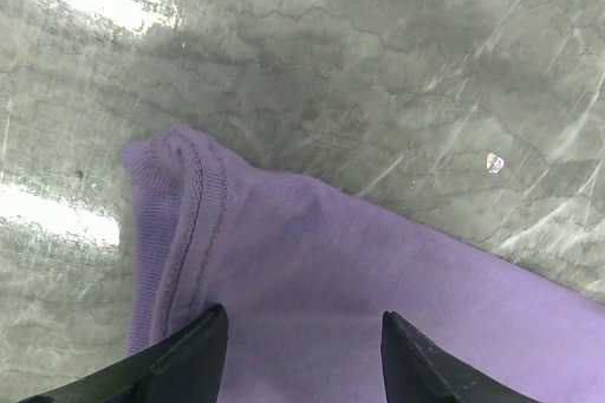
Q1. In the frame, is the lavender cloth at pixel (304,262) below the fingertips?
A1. no

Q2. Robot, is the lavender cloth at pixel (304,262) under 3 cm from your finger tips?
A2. yes

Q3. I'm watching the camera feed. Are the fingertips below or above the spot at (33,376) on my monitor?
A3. above

